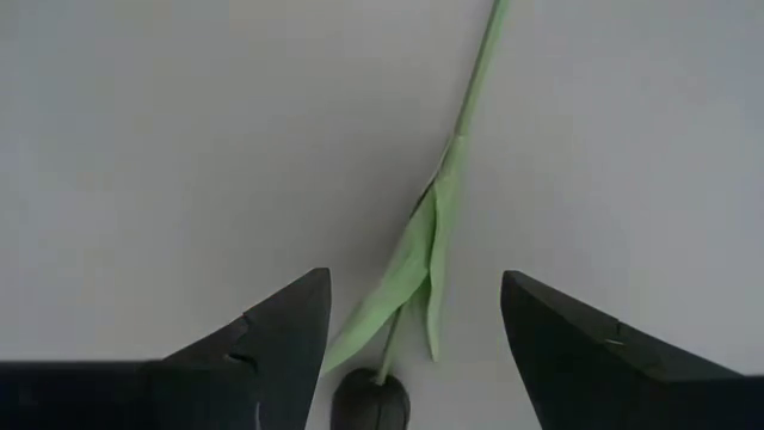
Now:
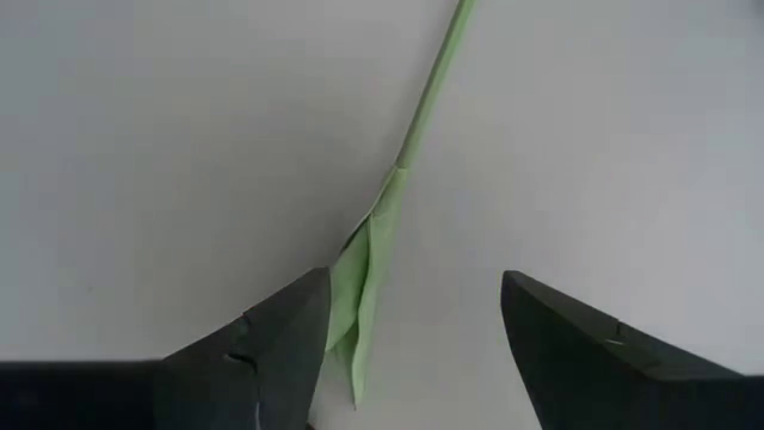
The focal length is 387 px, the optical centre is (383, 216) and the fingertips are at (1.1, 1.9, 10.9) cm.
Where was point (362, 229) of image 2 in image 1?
[429, 191]
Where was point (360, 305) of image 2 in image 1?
[431, 262]
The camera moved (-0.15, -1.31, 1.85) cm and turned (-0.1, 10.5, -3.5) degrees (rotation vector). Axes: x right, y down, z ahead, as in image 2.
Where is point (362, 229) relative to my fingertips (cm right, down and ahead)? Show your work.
In image 1: (429, 191)
Lens distortion: small
With the camera's turn undone = (429, 191) rotated by (0.1, -10.5, 3.5) degrees = (359, 191)
Parallax in y = 191 - 229 = -38 px
Pixels from centre = 191 - 216 = -25 px
Depth = (focal length · move down - pixels from centre · move ahead) / parallax = (387 · (-1.31) - (-25) · 1.85) / (-38) = (-506.97 - (-46.25)) / (-38) = -460.72 / (-38) = 12.1 cm
Right of the camera = (x - centre x) · depth / focal length = (362 - 383) · 12.1 / 387 = -0.7 cm
Down from the camera = (y - centre y) · depth / focal length = (229 - 216) · 12.1 / 387 = 0.4 cm
Offset = (right, down, depth) - fingertips = (-0.7, 0.4, 12.1) - (1.1, 1.9, 10.9) = (-1.8, -1.5, 1.2) cm
Would the fingertips close on that exact spot? no
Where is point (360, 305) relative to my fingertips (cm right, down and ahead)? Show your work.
In image 1: (431, 262)
Lens distortion: small
With the camera's turn undone = (431, 262) rotated by (0.1, -10.5, 3.5) degrees = (357, 262)
Parallax in y = 262 - 305 = -43 px
Pixels from centre = 262 - 216 = 46 px
Depth = (focal length · move down - pixels from centre · move ahead) / parallax = (387 · (-1.31) - 46 · 1.85) / (-43) = (-506.97 - 85.1) / (-43) = -592.07 / (-43) = 13.8 cm
Right of the camera = (x - centre x) · depth / focal length = (360 - 383) · 13.8 / 387 = -0.8 cm
Down from the camera = (y - centre y) · depth / focal length = (305 - 216) · 13.8 / 387 = 3.2 cm
Offset = (right, down, depth) - fingertips = (-0.8, 3.2, 13.8) - (1.1, 1.9, 10.9) = (-1.9, 1.3, 2.9) cm
Would the fingertips close on that exact spot? no
